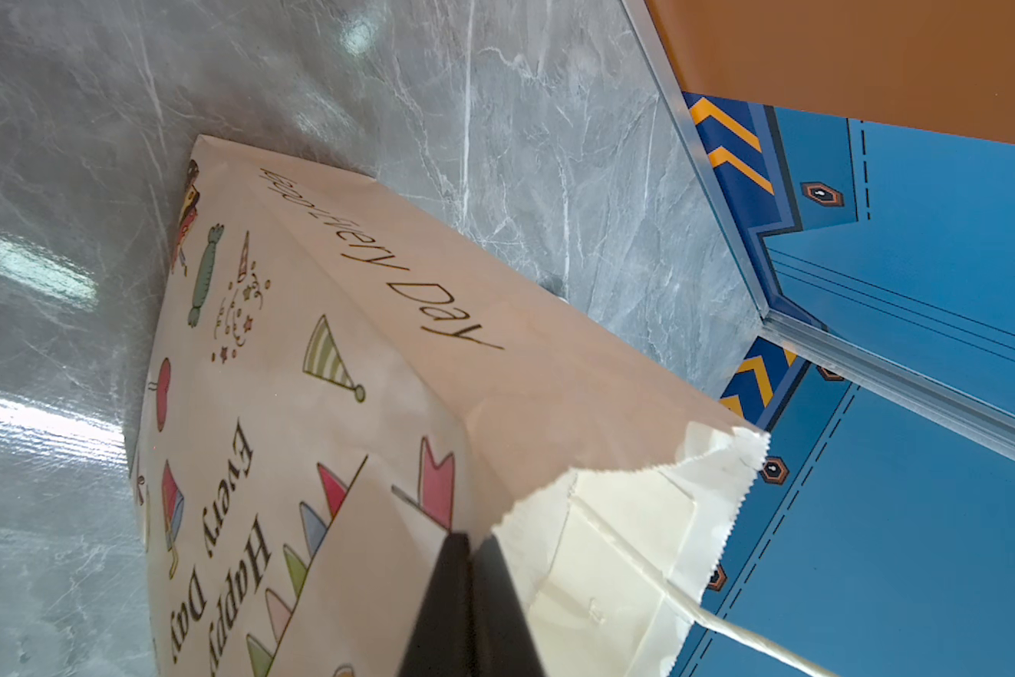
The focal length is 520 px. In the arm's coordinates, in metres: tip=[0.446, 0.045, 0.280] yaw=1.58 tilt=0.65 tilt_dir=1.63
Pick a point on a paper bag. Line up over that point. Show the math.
Paper bag: at (384, 396)
Spot straight below the gripper: (267, 297)
Error right in the image ~ 0.000 m
Error up in the image ~ 0.013 m, after correcting for the viewing angle (in raw pixels, the point is below the landing spot)
Image right, in the arm's axes = (cos(yaw), sin(yaw)) = (cos(1.58), sin(1.58)) = (-0.009, 1.000)
Image up, in the arm's axes = (-sin(yaw), cos(yaw)) = (-1.000, -0.009)
Move = error right * image right + error up * image up = 0.000 * (-0.009, 1.000) + 0.013 * (-1.000, -0.009) = (-0.013, 0.000) m
Goal = tip + move = (0.446, 0.045) + (-0.013, 0.000) = (0.433, 0.045) m
Length of the move = sqrt((-0.013)**2 + 0.000**2) = 0.013 m
Lined up already (within 0.02 m)? 0.013 < 0.02, so yes
